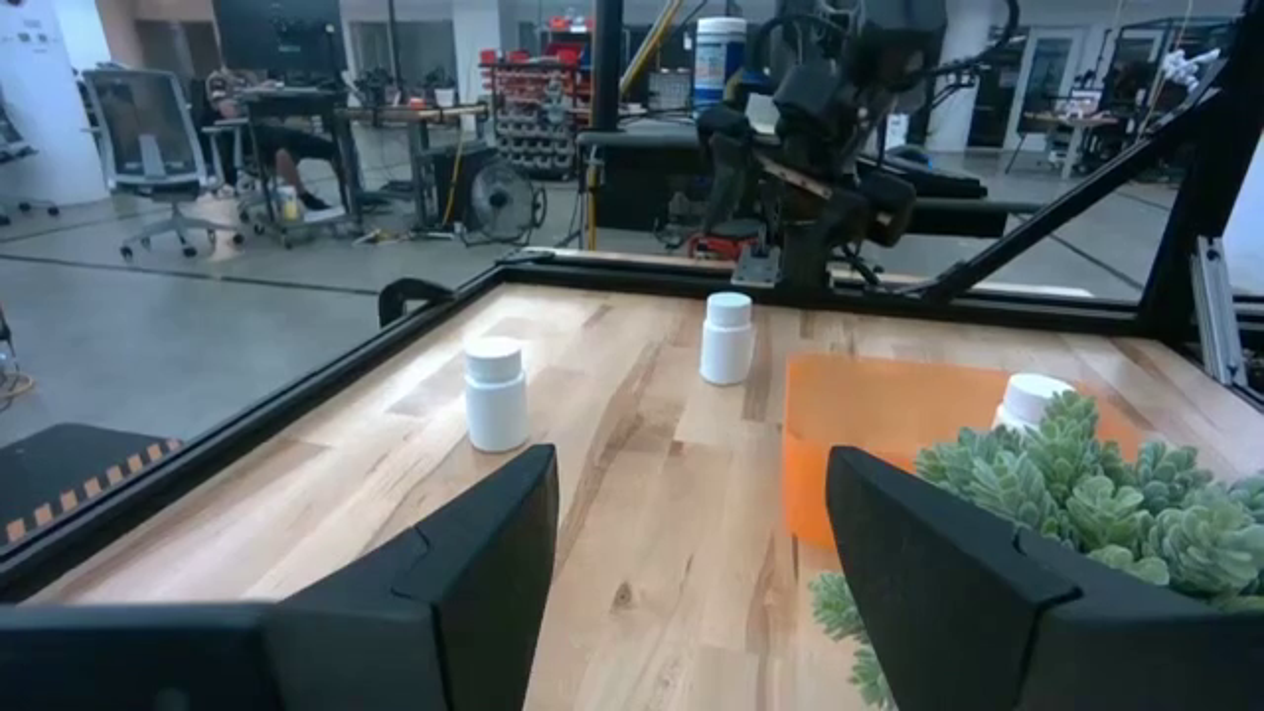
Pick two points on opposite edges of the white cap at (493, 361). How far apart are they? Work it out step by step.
Real size ≈ 3.5 cm
Edges: (467, 361), (520, 361)
Size in the image = 520 - 467 = 53 px
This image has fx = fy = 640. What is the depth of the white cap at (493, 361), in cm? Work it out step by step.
Distance = focal length × real size / size in the image = 640 × 3.5 / 53 = 42.3 cm
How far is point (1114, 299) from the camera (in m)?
0.685
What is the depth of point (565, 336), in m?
0.591
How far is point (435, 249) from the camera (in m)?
3.372
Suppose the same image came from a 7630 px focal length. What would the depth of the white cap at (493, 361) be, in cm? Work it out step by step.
Distance = focal length × real size / size in the image = 7630 × 3.5 / 53 = 503.9 cm
